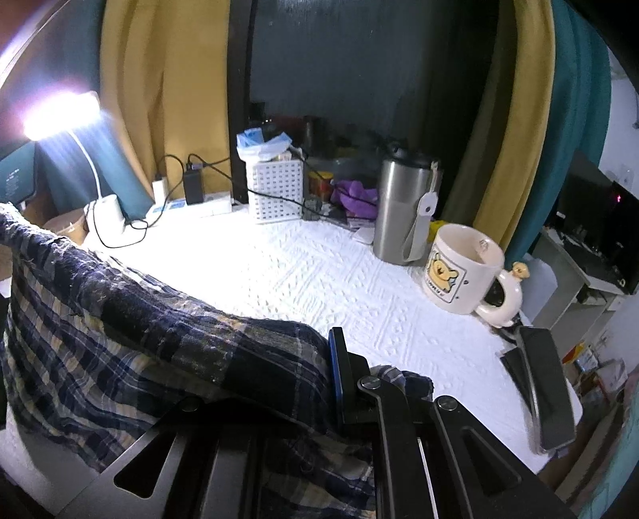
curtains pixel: (x=167, y=100)
